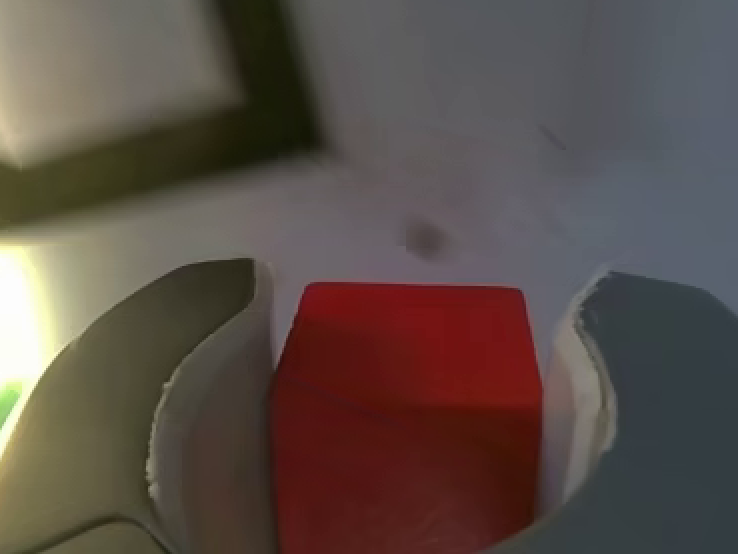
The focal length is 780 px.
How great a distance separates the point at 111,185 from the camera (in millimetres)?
178

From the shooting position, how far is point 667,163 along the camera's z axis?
161 millimetres

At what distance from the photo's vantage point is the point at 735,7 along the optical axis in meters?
0.150

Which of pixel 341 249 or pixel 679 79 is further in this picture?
pixel 341 249

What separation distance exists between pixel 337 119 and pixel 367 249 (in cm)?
2.9

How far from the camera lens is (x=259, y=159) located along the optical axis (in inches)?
6.74

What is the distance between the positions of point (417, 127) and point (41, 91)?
3.31 inches

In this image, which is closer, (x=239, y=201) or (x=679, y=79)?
(x=679, y=79)

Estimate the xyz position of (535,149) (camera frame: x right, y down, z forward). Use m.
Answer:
(0.033, -0.025, 0.163)

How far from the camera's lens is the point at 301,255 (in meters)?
0.179

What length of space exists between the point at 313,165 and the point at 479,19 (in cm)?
4.4

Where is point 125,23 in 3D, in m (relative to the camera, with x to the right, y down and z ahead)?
(-0.051, -0.053, 0.163)

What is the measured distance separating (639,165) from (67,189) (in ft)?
0.410

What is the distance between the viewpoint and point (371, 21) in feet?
0.518

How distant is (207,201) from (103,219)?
0.090 feet

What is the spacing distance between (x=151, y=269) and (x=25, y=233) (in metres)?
0.034

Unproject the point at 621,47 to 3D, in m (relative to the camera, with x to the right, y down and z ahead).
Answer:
(0.046, -0.042, 0.154)

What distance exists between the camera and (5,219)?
185 mm

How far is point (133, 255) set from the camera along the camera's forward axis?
0.185m

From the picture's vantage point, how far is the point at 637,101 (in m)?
0.158
